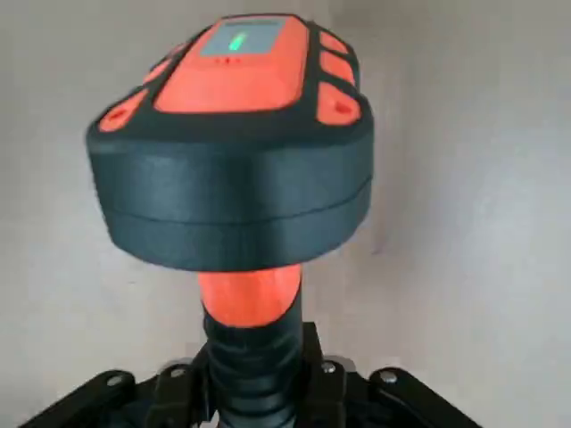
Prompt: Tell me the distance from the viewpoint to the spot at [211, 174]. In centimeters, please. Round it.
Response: 6 cm

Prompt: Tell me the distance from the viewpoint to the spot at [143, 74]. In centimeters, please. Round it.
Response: 23 cm

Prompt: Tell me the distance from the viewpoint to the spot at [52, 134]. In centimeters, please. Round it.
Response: 25 cm

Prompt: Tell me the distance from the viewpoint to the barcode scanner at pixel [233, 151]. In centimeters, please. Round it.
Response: 6 cm

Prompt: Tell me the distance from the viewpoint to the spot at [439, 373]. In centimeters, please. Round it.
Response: 28 cm

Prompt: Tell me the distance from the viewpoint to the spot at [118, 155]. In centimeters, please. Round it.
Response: 6 cm

